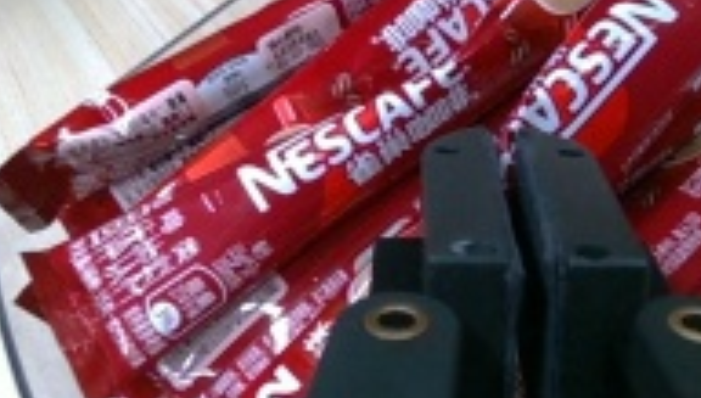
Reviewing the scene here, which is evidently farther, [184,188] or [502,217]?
[184,188]

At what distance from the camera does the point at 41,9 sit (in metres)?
0.26

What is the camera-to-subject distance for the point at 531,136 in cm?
10.2

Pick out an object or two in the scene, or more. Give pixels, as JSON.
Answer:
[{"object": "red coffee sticks", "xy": [436, 125]}]

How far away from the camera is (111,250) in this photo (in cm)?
13.0

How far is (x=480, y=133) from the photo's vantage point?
11.6 centimetres

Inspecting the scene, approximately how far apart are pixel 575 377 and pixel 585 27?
6.1 centimetres

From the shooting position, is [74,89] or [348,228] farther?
[74,89]

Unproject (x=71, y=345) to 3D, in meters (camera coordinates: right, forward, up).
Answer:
(-0.043, 0.131, -0.022)

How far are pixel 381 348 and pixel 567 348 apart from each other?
0.062 feet

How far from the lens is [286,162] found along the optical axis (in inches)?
5.02

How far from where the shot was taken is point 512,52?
12.9 centimetres

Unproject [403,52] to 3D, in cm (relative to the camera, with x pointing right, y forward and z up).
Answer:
(1.0, 14.4, 2.7)

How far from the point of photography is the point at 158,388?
137 mm

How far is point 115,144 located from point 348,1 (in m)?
0.05

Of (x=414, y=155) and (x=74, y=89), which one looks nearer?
(x=414, y=155)

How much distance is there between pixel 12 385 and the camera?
195 millimetres

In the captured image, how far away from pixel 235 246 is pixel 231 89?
1.30 inches
